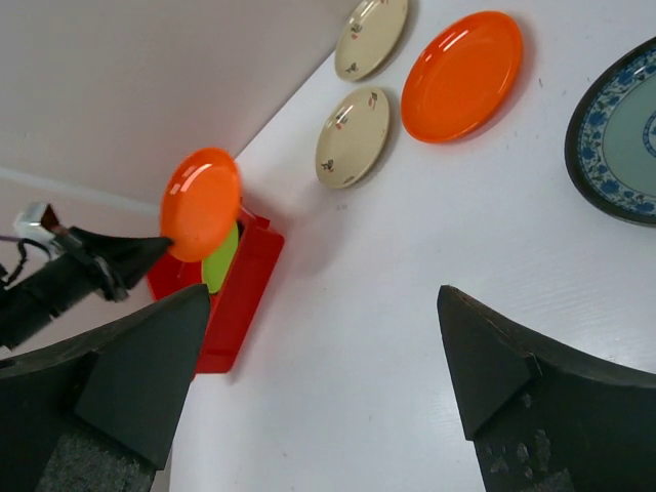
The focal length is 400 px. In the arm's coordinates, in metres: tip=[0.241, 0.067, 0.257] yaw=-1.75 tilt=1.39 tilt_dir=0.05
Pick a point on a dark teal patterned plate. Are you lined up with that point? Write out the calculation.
Dark teal patterned plate: at (611, 132)
Spot straight below the gripper: (588, 355)
Offset right in the image ≈ 0.056 m
Offset up in the image ≈ 0.164 m
Image right, in the arm's axes = (cos(yaw), sin(yaw)) = (cos(-1.75), sin(-1.75)) = (-0.178, -0.984)
Image up, in the arm's axes = (-sin(yaw), cos(yaw)) = (0.984, -0.178)
Move = offset right × image right + offset up × image up = 0.056 × (-0.178, -0.984) + 0.164 × (0.984, -0.178) = (0.151, -0.084) m
Target = tip + move = (0.241, 0.067) + (0.151, -0.084) = (0.392, -0.017) m
Distance to move = √(0.151² + (-0.084)²) = 0.173 m
Lined up (within 0.02 m)? 0.173 ≥ 0.02, so no
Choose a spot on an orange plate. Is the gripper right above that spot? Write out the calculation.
Orange plate: at (199, 210)
Spot straight below the gripper: (588, 355)
Offset right in the image ≈ -0.366 m
Offset up in the image ≈ 0.209 m
Image right, in the arm's axes = (cos(yaw), sin(yaw)) = (cos(-1.75), sin(-1.75)) = (-0.178, -0.984)
Image up, in the arm's axes = (-sin(yaw), cos(yaw)) = (0.984, -0.178)
Move = offset right × image right + offset up × image up = -0.366 × (-0.178, -0.984) + 0.209 × (0.984, -0.178) = (0.271, 0.323) m
Target = tip + move = (0.241, 0.067) + (0.271, 0.323) = (0.512, 0.390) m
Distance to move = √(0.271² + 0.323²) = 0.422 m
Lined up (within 0.02 m)? 0.422 ≥ 0.02, so no
